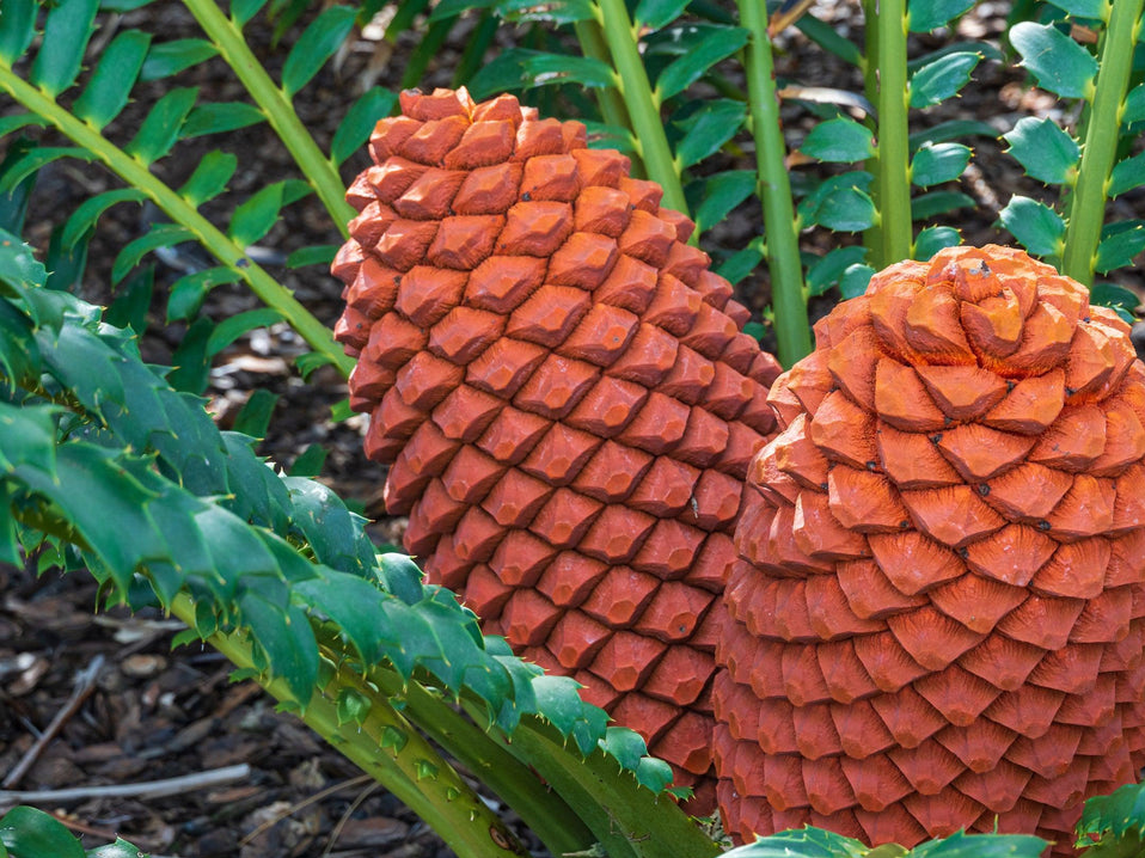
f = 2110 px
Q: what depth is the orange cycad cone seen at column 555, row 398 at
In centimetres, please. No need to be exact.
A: 102 cm
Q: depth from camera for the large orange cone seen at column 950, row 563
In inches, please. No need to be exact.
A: 36 in
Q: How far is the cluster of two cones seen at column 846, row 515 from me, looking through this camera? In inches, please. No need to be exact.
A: 36 in
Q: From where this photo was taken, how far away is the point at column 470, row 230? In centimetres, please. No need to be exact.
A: 102 cm
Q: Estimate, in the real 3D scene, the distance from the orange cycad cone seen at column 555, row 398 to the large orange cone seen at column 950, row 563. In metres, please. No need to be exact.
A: 0.22 m
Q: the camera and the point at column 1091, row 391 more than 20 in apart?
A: Yes
